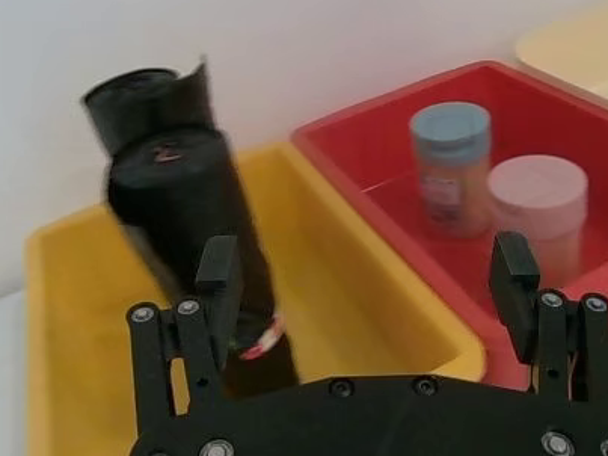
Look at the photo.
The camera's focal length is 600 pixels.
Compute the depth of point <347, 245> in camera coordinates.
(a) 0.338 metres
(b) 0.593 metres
(a) 0.338 metres

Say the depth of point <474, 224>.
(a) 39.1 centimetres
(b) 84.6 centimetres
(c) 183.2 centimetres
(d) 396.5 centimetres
(a) 39.1 centimetres

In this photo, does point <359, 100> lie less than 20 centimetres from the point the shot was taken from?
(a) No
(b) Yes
(a) No

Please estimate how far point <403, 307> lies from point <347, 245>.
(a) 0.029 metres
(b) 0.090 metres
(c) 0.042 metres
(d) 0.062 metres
(d) 0.062 metres

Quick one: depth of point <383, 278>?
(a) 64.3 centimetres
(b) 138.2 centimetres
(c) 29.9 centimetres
(c) 29.9 centimetres

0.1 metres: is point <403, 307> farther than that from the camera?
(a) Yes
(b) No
(a) Yes

